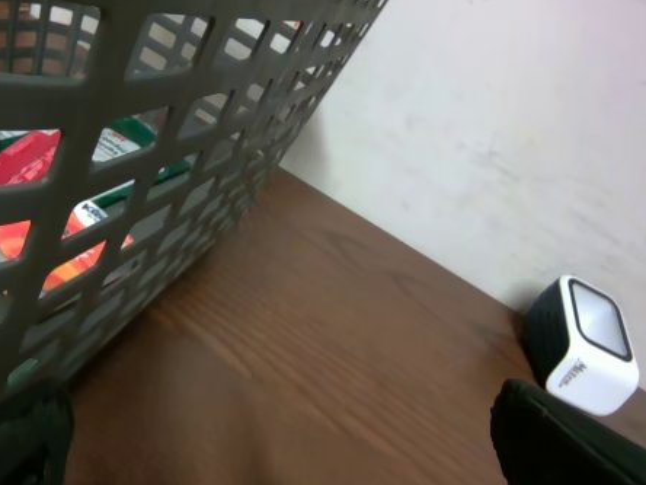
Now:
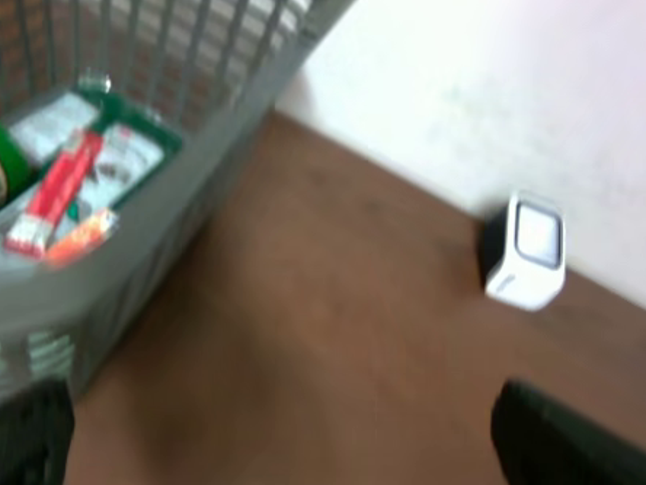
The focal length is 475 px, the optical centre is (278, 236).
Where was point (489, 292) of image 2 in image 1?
[550, 387]
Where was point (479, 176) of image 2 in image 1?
[512, 257]
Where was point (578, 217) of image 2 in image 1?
[627, 310]
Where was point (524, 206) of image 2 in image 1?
[576, 284]
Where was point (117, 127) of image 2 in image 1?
[108, 129]
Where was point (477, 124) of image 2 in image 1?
[513, 194]
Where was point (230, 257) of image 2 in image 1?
[236, 302]
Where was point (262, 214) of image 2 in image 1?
[274, 263]
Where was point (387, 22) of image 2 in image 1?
[419, 76]
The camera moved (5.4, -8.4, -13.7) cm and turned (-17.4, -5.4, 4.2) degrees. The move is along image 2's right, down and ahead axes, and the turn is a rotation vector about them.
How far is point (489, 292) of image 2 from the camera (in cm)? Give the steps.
Match in image 1: (550, 387)
Lens distortion: small
With the camera's turn undone = (550, 387) rotated by (17.4, 5.4, -4.2) degrees = (605, 220)
Disparity in x = 605 − 489 = 116 px
Pixels from centre = 605 − 278 = 327 px
Depth = (focal length × move right − pixels from centre × move ahead) ÷ disparity = (475 × 5.4 − 327 × (-13.7)) ÷ 116 = (2565 − (-4479.9)) ÷ 116 = 7044.9 ÷ 116 = 60.7 cm
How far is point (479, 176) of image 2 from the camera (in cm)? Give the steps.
Match in image 1: (512, 257)
Lens distortion: small
With the camera's turn undone = (512, 257) rotated by (17.4, 5.4, -4.2) degrees = (577, 86)
Disparity in x = 577 − 479 = 98 px
Pixels from centre = 577 − 278 = 299 px
Depth = (focal length × move right − pixels from centre × move ahead) ÷ disparity = (475 × 5.4 − 299 × (-13.7)) ÷ 98 = (2565 − (-4096.3)) ÷ 98 = 6661.3 ÷ 98 = 68.0 cm
